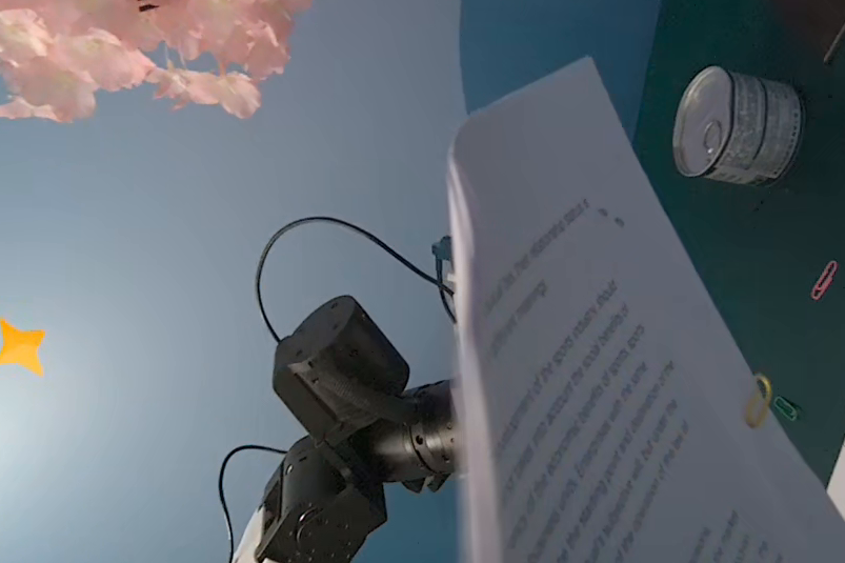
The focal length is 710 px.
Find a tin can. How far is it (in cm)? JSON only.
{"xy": [740, 114], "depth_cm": 50.7}
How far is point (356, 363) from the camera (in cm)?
42.1
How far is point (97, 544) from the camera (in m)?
0.84
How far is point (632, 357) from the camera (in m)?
0.13
